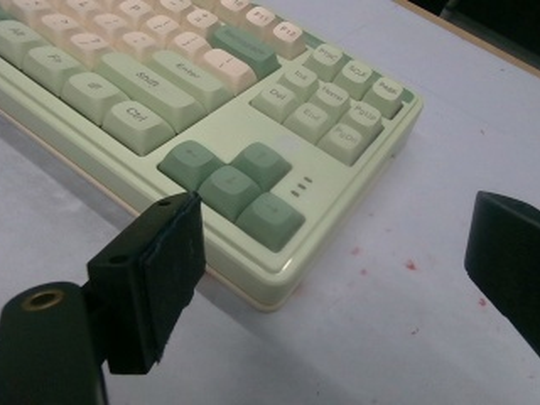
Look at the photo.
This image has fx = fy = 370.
How much is the width of the Ctrl key at (134, 124) (cm)? Use a full sentence.
=> In reality, the Ctrl key at (134, 124) is 2.3 cm wide.
how long is the Shift key at (142, 83) actually, not in the image
Report lengths in cm. Use a full sentence.
=> The actual length of the Shift key at (142, 83) is close to 5.1 cm.
Can you tell how far the keyboard at (184, 95) is from the camera (cm)? Use a full sentence.
=> The range from the camera to the keyboard at (184, 95) is 15.8 cm.
i need the depth for the Ctrl key at (134, 124)
Report lengths in cm. Use a full sentence.
=> In this image, the depth of the Ctrl key at (134, 124) is roughly 14.2 cm.
How much distance separates the camera from the Shift key at (142, 83) (cm)? Use a full sentence.
=> The camera depth at the Shift key at (142, 83) is 15.6 cm.
